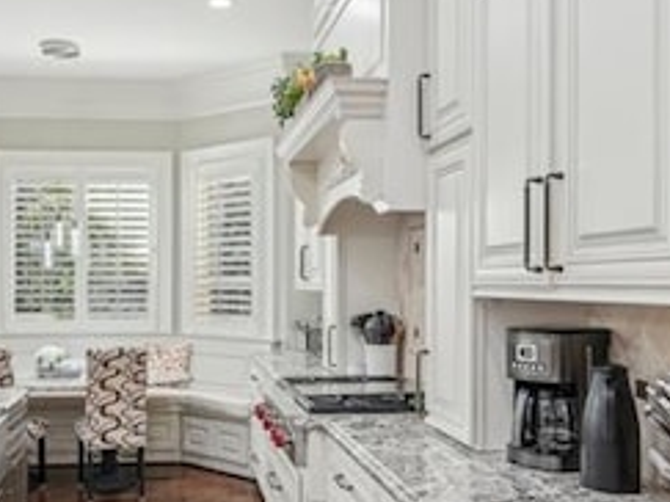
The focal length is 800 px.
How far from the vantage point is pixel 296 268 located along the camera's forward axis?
5658 millimetres

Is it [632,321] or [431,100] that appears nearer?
[632,321]

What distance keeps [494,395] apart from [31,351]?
4681 mm

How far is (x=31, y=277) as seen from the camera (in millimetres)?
6123

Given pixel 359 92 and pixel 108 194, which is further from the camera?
pixel 108 194

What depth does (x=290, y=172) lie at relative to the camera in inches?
164

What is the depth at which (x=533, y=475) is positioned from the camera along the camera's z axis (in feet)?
6.85

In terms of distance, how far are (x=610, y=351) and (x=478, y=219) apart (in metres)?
0.51

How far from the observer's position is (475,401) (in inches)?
93.3

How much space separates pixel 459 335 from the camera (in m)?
2.51

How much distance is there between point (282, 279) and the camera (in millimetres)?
5733

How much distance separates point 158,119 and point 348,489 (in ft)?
14.8

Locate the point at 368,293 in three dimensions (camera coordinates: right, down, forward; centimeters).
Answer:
(13, 21, 375)

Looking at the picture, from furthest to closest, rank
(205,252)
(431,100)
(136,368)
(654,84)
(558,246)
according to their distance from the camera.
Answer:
(205,252) > (136,368) > (431,100) > (558,246) > (654,84)

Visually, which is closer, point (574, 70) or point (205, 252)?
point (574, 70)

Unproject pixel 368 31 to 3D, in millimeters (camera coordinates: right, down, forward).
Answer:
(103, -810, 3102)

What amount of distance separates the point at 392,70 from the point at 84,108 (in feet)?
13.4

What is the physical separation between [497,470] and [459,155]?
3.15 ft

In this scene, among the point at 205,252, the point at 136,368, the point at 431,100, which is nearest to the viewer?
the point at 431,100

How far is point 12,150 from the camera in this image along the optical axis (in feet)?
20.1

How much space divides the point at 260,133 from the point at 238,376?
5.96 feet

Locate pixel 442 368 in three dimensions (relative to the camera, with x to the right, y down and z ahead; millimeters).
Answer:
(333, 385, 2644)

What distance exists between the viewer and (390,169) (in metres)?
2.83
